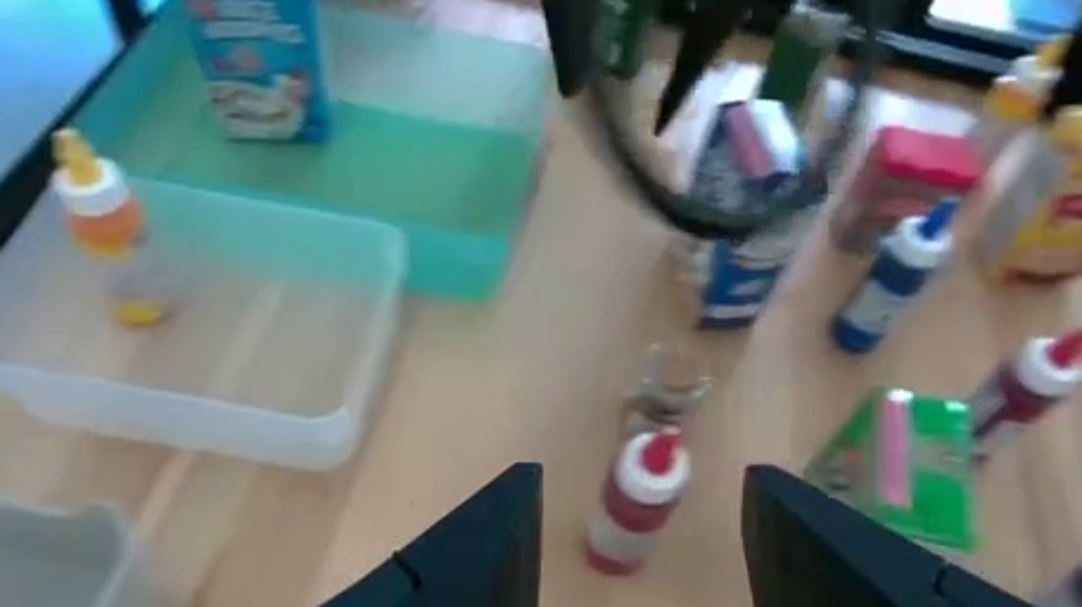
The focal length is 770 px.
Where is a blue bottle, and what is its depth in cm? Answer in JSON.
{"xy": [919, 245], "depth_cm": 42.7}
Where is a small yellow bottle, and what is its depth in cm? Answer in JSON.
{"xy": [105, 216], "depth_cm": 36.9}
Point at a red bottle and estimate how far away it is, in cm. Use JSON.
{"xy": [1040, 378], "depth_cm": 38.9}
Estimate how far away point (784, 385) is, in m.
0.478
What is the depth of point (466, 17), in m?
0.650
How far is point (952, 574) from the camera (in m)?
0.072
